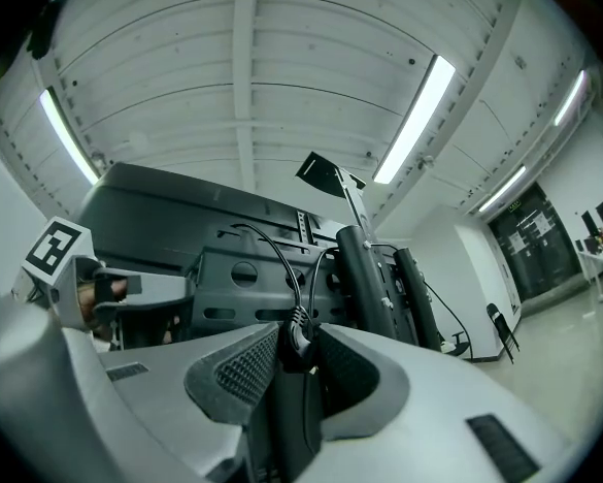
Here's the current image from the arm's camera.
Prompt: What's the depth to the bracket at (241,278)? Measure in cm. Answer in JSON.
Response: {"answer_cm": 24.5}

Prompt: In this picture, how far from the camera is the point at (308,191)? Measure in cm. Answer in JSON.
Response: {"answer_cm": 197.5}

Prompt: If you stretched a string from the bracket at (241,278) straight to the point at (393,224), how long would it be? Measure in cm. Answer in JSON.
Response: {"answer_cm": 303.0}

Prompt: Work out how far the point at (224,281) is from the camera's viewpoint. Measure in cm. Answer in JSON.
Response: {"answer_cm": 15.4}

